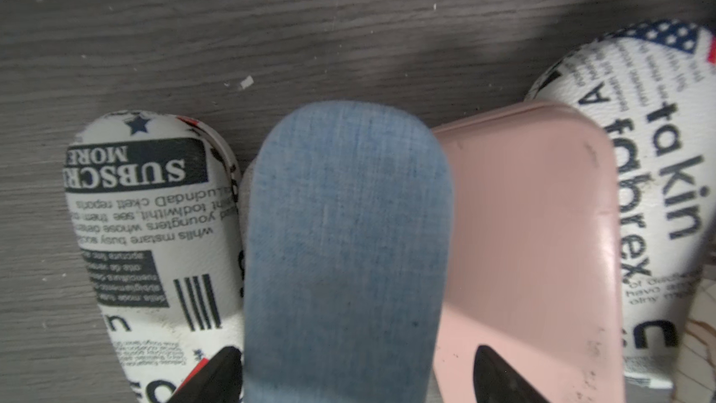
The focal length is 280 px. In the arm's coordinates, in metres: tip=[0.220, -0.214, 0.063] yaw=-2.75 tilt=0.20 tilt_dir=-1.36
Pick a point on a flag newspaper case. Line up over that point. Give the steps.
Flag newspaper case: pixel (144, 232)
Where the gripper would land: (350, 364)
Gap right in the image ~ -0.074 m
Gap up in the image ~ 0.038 m
Image right, in the arm's axes = (cos(yaw), sin(yaw)) = (cos(-2.75), sin(-2.75)) = (-0.924, -0.382)
Image up, in the arm's axes = (-sin(yaw), cos(yaw)) = (0.382, -0.924)
Move = gap right * image right + gap up * image up = -0.074 * (-0.924, -0.382) + 0.038 * (0.382, -0.924) = (0.083, -0.007) m
Target = tip + move = (0.220, -0.214) + (0.083, -0.007) = (0.303, -0.221) m
Distance to move = sqrt(0.083**2 + (-0.007)**2) = 0.083 m
Lined up to begin with (within 0.02 m)? 0.083 >= 0.02, so no
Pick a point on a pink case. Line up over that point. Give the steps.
Pink case: pixel (524, 246)
Where the gripper would land: (350, 364)
Gap right in the image ~ 0.055 m
Gap up in the image ~ 0.038 m
Image right, in the arm's axes = (cos(yaw), sin(yaw)) = (cos(-2.75), sin(-2.75)) = (-0.924, -0.382)
Image up, in the arm's axes = (-sin(yaw), cos(yaw)) = (0.382, -0.924)
Move = gap right * image right + gap up * image up = 0.055 * (-0.924, -0.382) + 0.038 * (0.382, -0.924) = (-0.036, -0.056) m
Target = tip + move = (0.220, -0.214) + (-0.036, -0.056) = (0.184, -0.270) m
Distance to move = sqrt((-0.036)**2 + (-0.056)**2) = 0.067 m
Lined up to begin with (within 0.02 m)? 0.067 >= 0.02, so no
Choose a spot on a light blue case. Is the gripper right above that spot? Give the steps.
Light blue case: pixel (345, 246)
Where the gripper would land: (350, 364)
Gap right in the image ~ -0.002 m
Gap up in the image ~ 0.046 m
Image right, in the arm's axes = (cos(yaw), sin(yaw)) = (cos(-2.75), sin(-2.75)) = (-0.924, -0.382)
Image up, in the arm's axes = (-sin(yaw), cos(yaw)) = (0.382, -0.924)
Move = gap right * image right + gap up * image up = -0.002 * (-0.924, -0.382) + 0.046 * (0.382, -0.924) = (0.019, -0.042) m
Target = tip + move = (0.220, -0.214) + (0.019, -0.042) = (0.239, -0.256) m
Distance to move = sqrt(0.019**2 + (-0.042)**2) = 0.046 m
Lined up (within 0.02 m)? 0.046 >= 0.02, so no
